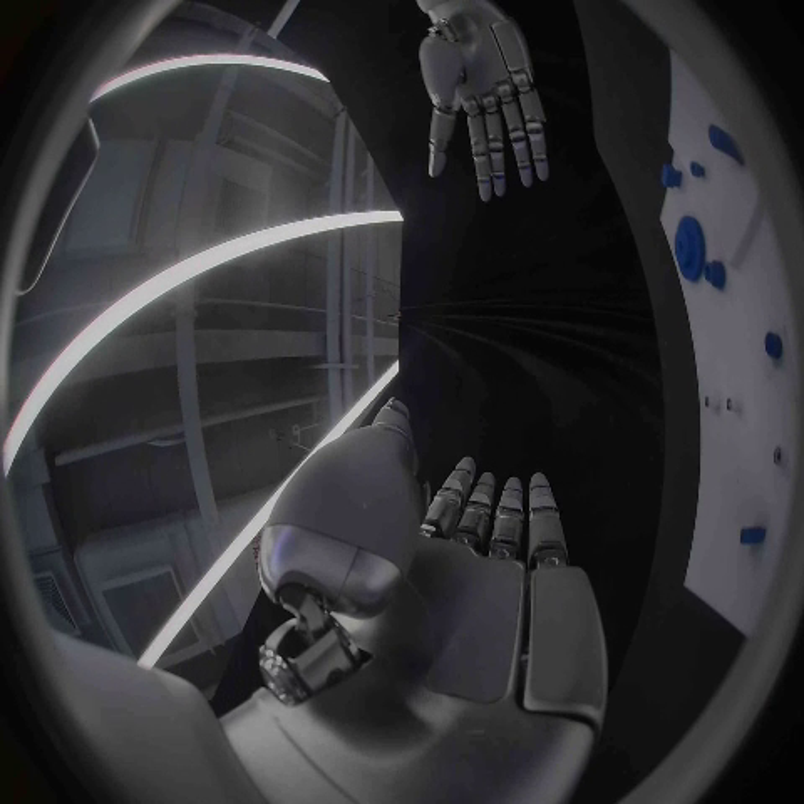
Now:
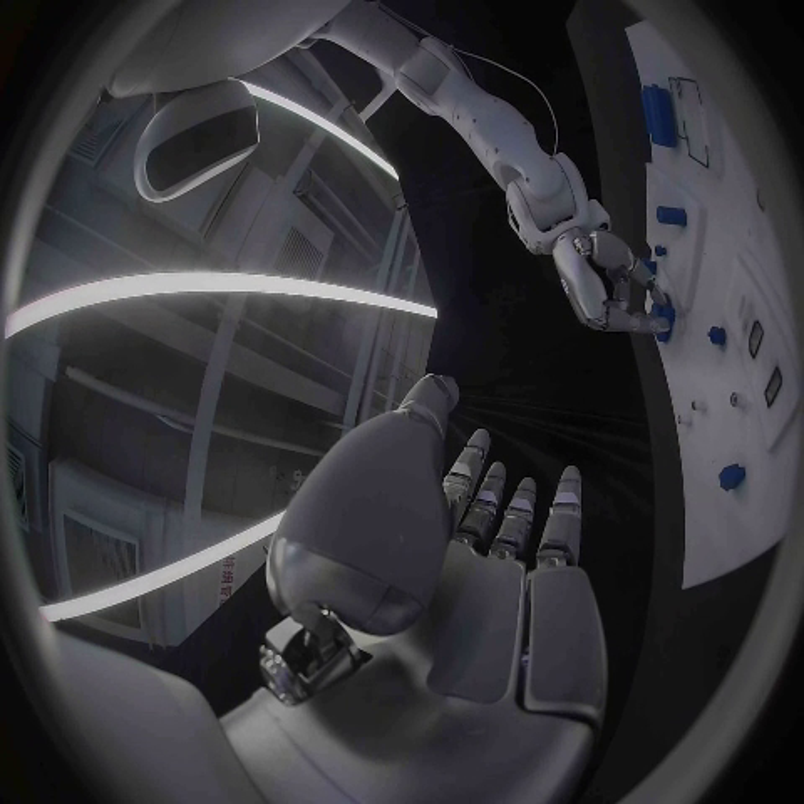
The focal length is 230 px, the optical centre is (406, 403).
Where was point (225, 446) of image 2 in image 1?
[219, 433]
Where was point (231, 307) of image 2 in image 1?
[183, 297]
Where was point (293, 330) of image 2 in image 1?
[254, 287]
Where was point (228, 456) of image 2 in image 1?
[225, 441]
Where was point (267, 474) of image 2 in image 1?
[267, 440]
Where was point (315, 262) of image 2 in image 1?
[258, 205]
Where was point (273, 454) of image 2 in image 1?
[267, 418]
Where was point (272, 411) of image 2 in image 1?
[254, 377]
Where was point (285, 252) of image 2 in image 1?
[223, 209]
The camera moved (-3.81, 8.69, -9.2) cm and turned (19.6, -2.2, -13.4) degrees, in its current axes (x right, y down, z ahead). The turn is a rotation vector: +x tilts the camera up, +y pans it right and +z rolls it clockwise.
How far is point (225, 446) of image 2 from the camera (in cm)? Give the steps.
Match in image 1: (219, 433)
Lens distortion: too large to triangulate
Depth by eye ~ 191.2 cm
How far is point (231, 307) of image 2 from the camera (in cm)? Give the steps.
Match in image 1: (183, 297)
Lens distortion: too large to triangulate
Depth by eye ~ 164.3 cm
